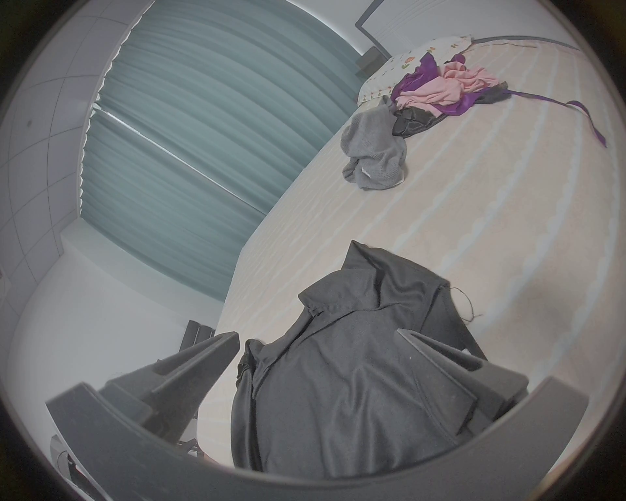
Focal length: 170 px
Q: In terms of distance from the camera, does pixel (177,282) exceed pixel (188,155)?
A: yes
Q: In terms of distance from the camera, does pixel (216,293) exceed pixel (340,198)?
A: yes
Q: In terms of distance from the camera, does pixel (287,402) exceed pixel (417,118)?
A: no
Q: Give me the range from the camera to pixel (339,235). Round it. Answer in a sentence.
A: Pixel (339,235) sits about 0.37 meters away.
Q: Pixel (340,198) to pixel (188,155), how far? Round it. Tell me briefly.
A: Best guess: 1.57 meters.
